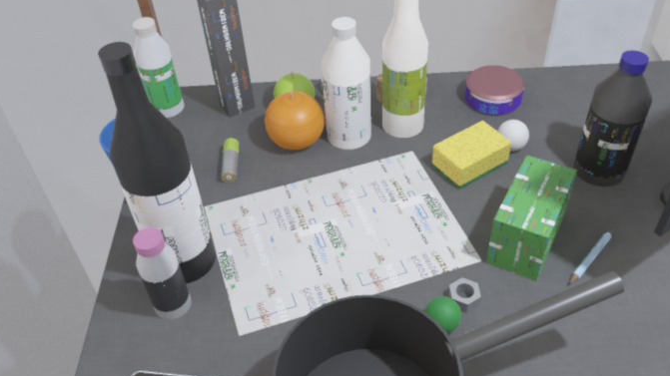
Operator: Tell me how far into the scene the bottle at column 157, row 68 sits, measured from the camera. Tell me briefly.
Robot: Its depth is about 95.8 cm.
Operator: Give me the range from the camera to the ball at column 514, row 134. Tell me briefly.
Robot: It's about 89.8 cm away.
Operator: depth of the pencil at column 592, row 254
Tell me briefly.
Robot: It's 78.3 cm away.
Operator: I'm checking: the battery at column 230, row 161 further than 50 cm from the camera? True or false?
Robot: true
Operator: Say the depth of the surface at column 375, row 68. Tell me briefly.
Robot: Approximately 242.2 cm.
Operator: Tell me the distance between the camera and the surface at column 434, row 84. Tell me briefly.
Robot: Approximately 104.6 cm.
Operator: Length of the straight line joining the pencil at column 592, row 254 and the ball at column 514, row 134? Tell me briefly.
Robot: Best guess: 19.9 cm.
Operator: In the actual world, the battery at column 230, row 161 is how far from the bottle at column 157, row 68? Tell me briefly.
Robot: Roughly 18.0 cm in a straight line.
